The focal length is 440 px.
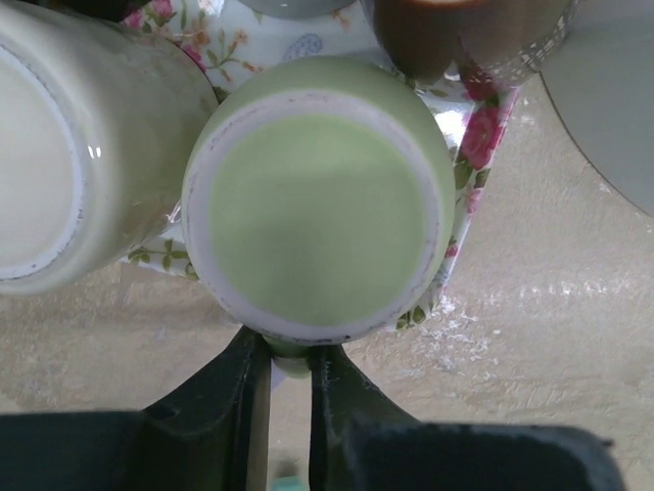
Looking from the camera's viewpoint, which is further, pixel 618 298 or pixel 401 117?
pixel 618 298

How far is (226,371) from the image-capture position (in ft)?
0.300

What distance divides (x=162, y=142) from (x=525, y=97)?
14.2 cm

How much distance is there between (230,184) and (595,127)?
0.144m

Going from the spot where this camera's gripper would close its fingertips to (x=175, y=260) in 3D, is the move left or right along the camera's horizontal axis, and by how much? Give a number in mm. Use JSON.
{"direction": "left", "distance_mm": 60}

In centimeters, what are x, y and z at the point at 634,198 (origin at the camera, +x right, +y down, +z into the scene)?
(12.7, -1.9, 18.3)

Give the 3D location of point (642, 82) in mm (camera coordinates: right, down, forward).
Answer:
(93, -48, 131)

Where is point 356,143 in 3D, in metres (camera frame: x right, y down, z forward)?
(0.006, -0.021, 0.090)

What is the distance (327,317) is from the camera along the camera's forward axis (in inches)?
3.94

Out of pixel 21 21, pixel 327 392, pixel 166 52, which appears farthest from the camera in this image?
pixel 166 52

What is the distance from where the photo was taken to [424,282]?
99mm

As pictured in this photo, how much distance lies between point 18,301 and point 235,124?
213 millimetres

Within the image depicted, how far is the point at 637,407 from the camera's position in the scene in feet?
0.712

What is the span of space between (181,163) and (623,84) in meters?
0.144

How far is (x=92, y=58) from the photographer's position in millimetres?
116

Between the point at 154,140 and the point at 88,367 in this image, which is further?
the point at 88,367

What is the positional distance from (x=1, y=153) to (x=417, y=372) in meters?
0.193

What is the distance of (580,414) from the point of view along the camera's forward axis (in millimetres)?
221

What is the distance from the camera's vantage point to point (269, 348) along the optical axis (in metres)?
0.114

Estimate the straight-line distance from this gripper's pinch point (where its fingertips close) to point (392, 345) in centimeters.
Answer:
8.7

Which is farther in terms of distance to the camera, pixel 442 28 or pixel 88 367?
pixel 88 367

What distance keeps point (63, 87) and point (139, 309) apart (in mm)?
144

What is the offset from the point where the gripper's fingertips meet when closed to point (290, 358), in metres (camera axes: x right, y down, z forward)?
(0.002, 0.003, -0.036)

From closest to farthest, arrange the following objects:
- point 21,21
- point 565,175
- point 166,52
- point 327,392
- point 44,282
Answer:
1. point 327,392
2. point 21,21
3. point 44,282
4. point 166,52
5. point 565,175

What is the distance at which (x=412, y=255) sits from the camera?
0.095m

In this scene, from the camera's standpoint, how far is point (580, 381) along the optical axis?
216mm

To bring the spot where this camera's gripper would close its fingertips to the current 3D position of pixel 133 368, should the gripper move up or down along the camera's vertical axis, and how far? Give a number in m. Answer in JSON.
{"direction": "down", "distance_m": 0.043}
